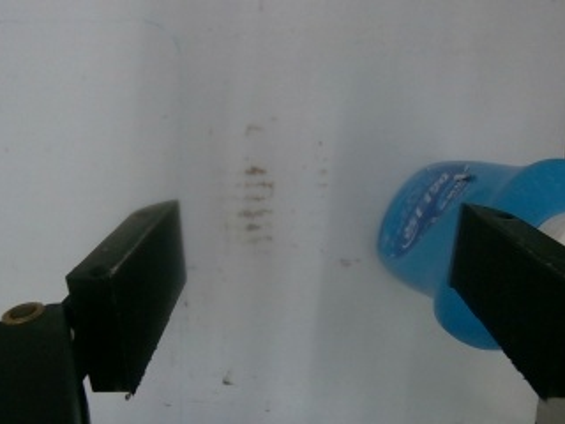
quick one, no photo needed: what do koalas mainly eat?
Koalas mainly eat eucalyptus leaves.
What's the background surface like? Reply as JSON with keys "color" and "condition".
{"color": "white or pale grey", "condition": "scuffed with brownish marks"}
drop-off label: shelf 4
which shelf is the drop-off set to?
Shelf 4
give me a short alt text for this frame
A rounded blue object with lettering on it, near the black fingers of a gripper.
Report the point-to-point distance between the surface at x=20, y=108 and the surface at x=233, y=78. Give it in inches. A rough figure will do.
Roughly 7 inches in a straight line.
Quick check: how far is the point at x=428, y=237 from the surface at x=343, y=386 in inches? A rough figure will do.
The distance is about 7 inches.
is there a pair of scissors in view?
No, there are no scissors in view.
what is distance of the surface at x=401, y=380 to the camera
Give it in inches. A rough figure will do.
Roughly 12 inches from the viewpoint.
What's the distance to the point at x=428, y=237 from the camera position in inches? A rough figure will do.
Depth: 8 inches.
